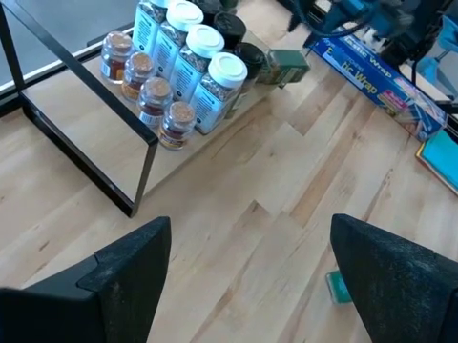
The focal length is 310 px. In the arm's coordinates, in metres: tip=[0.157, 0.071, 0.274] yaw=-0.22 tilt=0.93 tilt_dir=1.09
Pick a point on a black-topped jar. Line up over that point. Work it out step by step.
Black-topped jar: at (229, 25)
Spot straight below the gripper: (145, 315)
Gap right in the image ≈ 0.046 m
Gap up in the image ≈ 0.322 m
Image right, in the arm's axes = (cos(yaw), sin(yaw)) = (cos(-0.22), sin(-0.22)) = (0.976, -0.218)
Image up, in the arm's axes = (-sin(yaw), cos(yaw)) = (0.218, 0.976)
Move = gap right × image right + gap up × image up = 0.046 × (0.976, -0.218) + 0.322 × (0.218, 0.976) = (0.115, 0.304) m
Target = tip + move = (0.157, 0.071) + (0.115, 0.304) = (0.272, 0.375) m
Distance to move = √(0.115² + 0.304²) = 0.325 m
Lined up before the move (within 0.02 m)? 0.325 ≥ 0.02, so no
